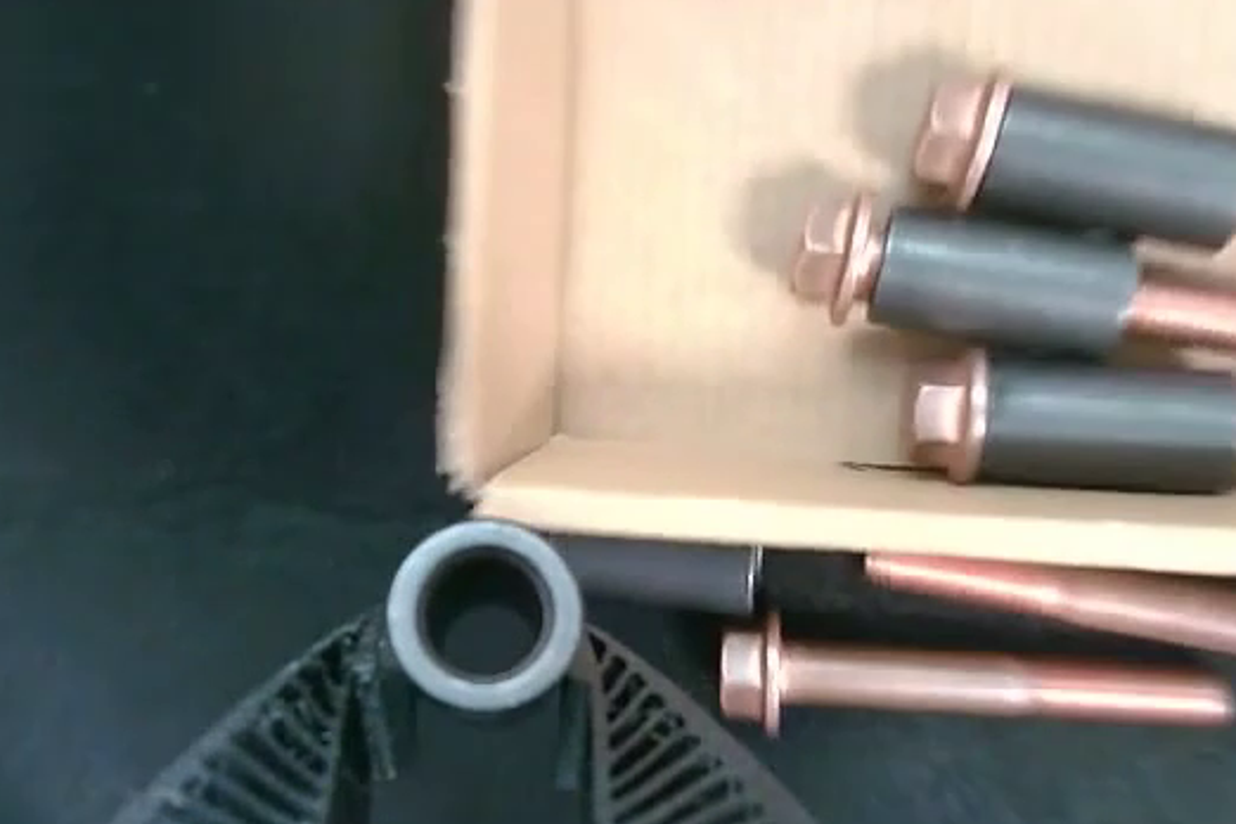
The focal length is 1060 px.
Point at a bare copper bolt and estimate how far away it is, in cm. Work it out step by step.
Position in the image: (988, 692)
Opposite edges: (720, 675), (1156, 666)
Span in the image = sqrt((1156 - 720)^2 + (675 - 666)^2) = 436 px
Actual span ≈ 7.2 cm
Distance = focal length * actual span / span in the image = 1060 * 7.2 / 436 = 17.5 cm
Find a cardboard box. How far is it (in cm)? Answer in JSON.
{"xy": [507, 219], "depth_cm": 16.8}
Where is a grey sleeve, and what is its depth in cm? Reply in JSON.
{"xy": [488, 612], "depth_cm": 12.5}
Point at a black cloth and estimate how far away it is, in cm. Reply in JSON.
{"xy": [60, 287], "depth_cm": 22.8}
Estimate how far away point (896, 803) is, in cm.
19.7
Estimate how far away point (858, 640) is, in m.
0.194
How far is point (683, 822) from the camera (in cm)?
9.7
